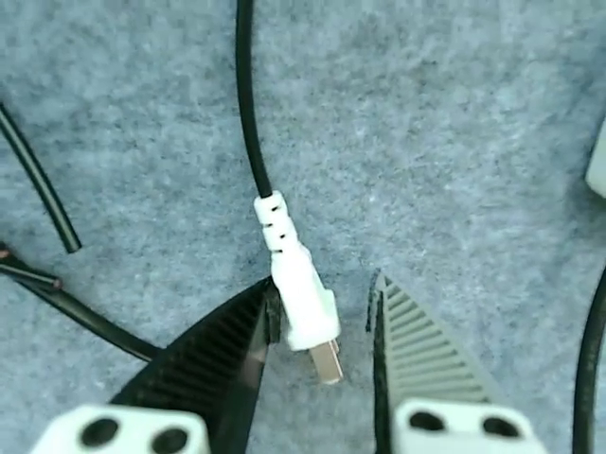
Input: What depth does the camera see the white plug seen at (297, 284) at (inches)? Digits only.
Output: 4.6
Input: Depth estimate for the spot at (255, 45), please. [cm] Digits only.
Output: 10.2
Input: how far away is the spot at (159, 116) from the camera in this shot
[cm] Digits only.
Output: 10.9
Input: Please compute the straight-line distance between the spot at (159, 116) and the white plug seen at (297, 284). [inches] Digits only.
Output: 2.2
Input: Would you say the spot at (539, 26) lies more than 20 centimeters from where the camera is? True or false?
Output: False.
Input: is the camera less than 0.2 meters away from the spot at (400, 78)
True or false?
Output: True.
